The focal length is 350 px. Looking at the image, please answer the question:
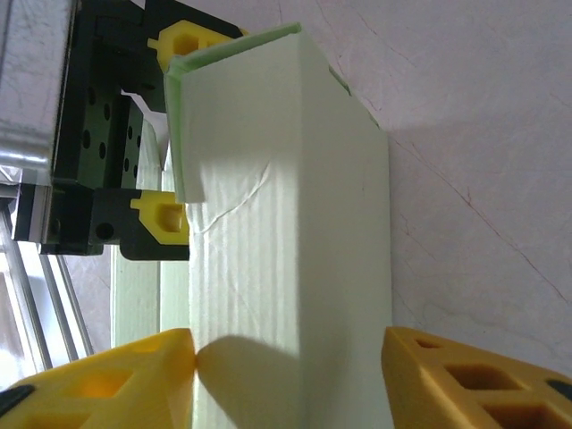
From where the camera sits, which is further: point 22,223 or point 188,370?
point 22,223

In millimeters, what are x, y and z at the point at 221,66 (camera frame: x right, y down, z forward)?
(-15, -36, 85)

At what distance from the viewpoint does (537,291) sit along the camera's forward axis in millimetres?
143

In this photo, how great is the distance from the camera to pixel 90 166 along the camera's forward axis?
12.4 cm

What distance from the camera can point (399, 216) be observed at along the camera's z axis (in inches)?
6.54

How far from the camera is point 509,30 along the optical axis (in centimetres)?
15.1

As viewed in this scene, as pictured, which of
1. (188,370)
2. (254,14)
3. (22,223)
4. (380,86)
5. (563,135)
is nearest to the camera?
(188,370)

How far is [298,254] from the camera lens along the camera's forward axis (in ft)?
0.247

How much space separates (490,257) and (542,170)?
0.042 m

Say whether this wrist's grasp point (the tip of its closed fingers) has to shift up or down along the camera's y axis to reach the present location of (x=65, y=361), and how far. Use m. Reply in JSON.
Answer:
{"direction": "down", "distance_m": 0.073}

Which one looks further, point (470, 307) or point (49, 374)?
point (470, 307)

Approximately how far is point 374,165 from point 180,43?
8.9 cm

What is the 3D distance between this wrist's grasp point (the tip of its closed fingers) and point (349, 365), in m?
0.021

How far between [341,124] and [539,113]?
0.332 ft

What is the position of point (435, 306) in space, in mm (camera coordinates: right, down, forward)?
(69, 41, 158)

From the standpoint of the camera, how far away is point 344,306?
100 mm

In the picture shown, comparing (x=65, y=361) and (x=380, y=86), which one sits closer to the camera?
(x=380, y=86)

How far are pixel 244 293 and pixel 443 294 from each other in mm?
113

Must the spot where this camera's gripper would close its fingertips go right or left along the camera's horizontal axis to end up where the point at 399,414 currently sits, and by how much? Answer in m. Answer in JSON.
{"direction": "right", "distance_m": 0.026}

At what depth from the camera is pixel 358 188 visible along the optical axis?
11.7cm

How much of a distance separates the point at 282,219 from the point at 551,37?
151mm

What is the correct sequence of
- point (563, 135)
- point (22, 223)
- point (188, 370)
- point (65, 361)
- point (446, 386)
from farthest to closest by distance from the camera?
point (65, 361)
point (563, 135)
point (22, 223)
point (188, 370)
point (446, 386)

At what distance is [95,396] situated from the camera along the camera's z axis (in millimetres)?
72

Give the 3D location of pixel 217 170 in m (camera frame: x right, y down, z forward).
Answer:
(-0.015, -0.011, 0.085)

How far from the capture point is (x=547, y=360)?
5.51 inches

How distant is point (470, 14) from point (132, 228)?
172 millimetres

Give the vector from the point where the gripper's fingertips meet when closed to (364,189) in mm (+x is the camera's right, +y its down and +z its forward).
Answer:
(27, -44, 31)
